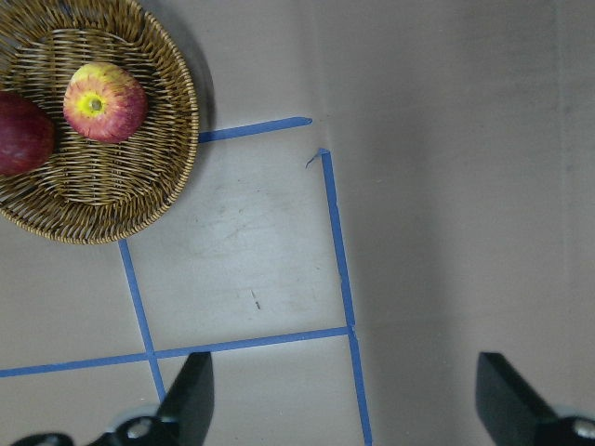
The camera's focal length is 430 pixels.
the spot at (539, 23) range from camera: 410 mm
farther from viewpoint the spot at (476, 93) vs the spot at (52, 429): the spot at (52, 429)
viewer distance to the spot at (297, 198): 455 mm
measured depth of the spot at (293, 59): 427 mm
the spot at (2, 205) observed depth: 433 mm
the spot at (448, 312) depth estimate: 474 mm
